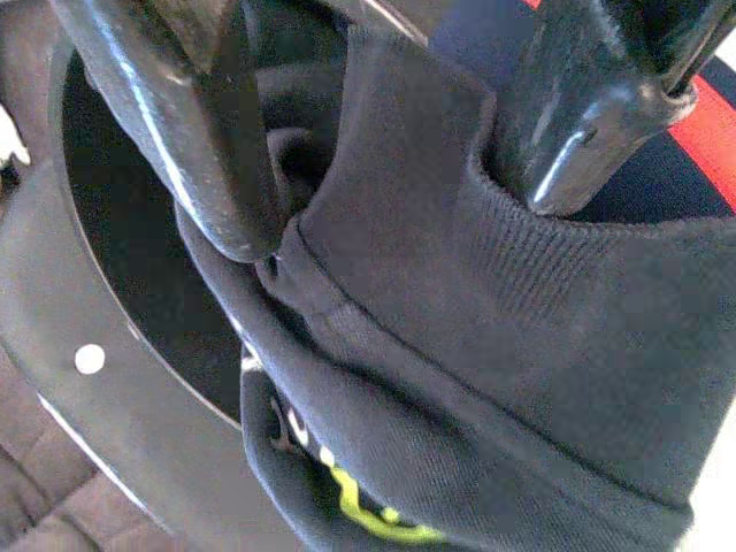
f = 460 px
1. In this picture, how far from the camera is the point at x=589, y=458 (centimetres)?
9.1 cm
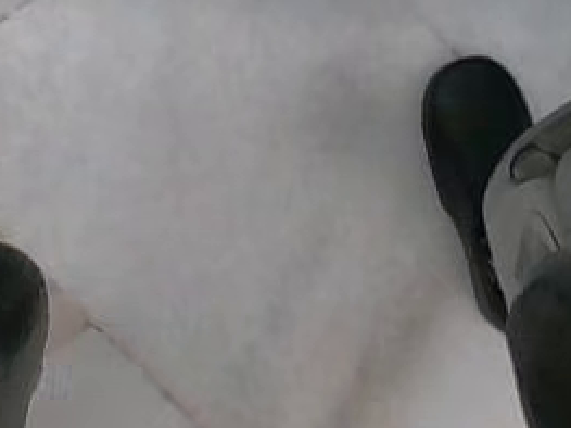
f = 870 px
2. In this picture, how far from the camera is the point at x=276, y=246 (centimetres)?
62.2 cm
